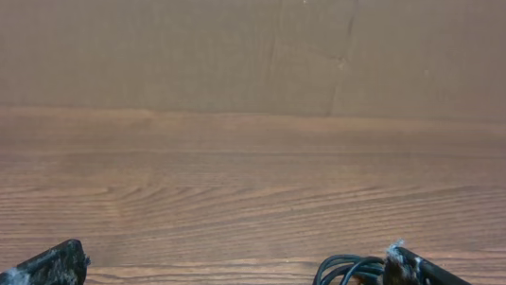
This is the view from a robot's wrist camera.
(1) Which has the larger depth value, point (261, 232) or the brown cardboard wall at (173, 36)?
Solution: the brown cardboard wall at (173, 36)
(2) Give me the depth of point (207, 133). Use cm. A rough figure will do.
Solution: 53cm
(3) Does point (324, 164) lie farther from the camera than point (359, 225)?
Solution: yes
